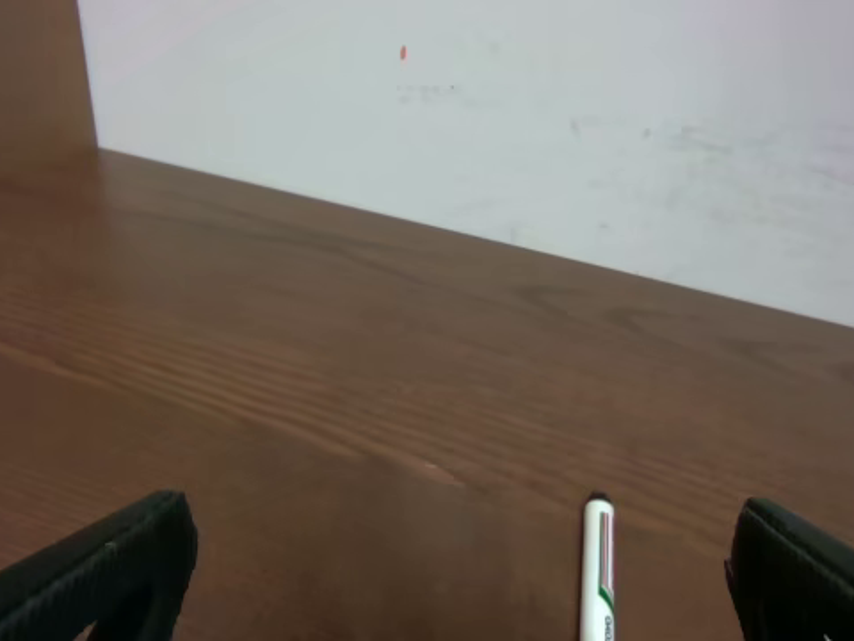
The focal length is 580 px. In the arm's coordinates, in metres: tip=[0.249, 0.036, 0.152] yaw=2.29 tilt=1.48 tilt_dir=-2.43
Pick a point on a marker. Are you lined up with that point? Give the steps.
Marker: pixel (598, 597)
Where the gripper would land if lowered straight down: below the image
Offset right in the image ≈ 0.089 m
Offset up in the image ≈ 0.095 m
Image right, in the arm's axes = (cos(yaw), sin(yaw)) = (cos(2.29), sin(2.29)) = (-0.659, 0.752)
Image up, in the arm's axes = (-sin(yaw), cos(yaw)) = (-0.752, -0.659)
Move = offset right × image right + offset up × image up = 0.089 × (-0.659, 0.752) + 0.095 × (-0.752, -0.659) = (-0.130, 0.004) m
Goal = tip + move = (0.249, 0.036) + (-0.130, 0.004) = (0.119, 0.040) m
Length of the move = √((-0.130)² + 0.004²) = 0.130 m
Lined up (within 0.02 m)? 0.130 ≥ 0.02, so no
